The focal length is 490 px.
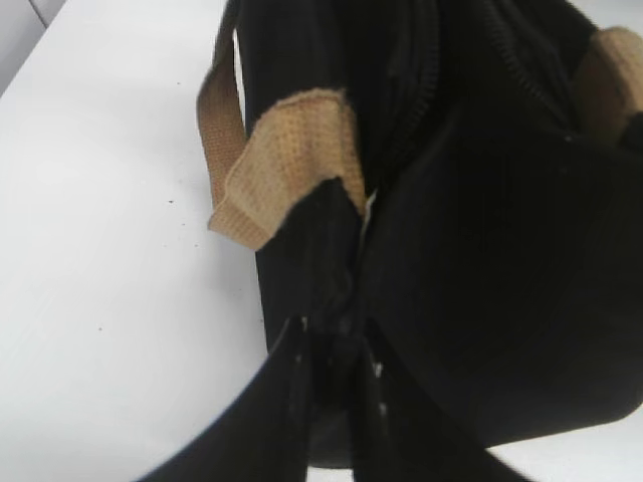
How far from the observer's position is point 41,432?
0.762 feet

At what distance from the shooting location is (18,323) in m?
0.258

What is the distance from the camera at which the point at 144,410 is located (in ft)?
0.783

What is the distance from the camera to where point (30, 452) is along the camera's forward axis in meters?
0.228

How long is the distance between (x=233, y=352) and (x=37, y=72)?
0.253 meters

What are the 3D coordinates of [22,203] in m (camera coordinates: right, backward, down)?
(-0.180, -0.297, -0.014)

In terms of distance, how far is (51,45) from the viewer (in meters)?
0.365

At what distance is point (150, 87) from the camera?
348 millimetres

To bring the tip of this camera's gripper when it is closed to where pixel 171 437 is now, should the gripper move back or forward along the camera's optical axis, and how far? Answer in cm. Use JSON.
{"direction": "forward", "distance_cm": 11.2}

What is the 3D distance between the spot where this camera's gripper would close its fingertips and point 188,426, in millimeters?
146

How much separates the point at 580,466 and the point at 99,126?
33.3cm

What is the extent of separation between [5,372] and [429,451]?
25.0 cm

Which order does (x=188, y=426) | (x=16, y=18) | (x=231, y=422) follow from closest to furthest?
(x=231, y=422), (x=188, y=426), (x=16, y=18)

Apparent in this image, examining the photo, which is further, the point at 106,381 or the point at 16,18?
the point at 16,18

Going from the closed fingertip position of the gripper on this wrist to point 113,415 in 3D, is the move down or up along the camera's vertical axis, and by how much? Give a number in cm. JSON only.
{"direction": "down", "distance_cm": 5.7}

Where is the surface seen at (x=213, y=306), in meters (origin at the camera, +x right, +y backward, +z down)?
(-0.060, -0.268, 0.043)

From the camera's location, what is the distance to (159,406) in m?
0.240

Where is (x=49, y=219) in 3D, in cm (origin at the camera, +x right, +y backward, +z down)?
(-16.1, -29.2, -0.5)

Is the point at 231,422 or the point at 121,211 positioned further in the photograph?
the point at 121,211

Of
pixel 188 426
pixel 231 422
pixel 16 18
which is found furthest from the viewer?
pixel 16 18

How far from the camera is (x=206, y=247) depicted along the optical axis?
11.27 inches

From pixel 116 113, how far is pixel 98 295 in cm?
13.4

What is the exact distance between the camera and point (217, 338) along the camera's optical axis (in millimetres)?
258

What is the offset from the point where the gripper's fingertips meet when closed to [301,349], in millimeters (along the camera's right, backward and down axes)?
(-7, 21, -8)

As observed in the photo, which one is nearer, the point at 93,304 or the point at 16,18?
the point at 93,304

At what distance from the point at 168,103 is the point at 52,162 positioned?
82mm
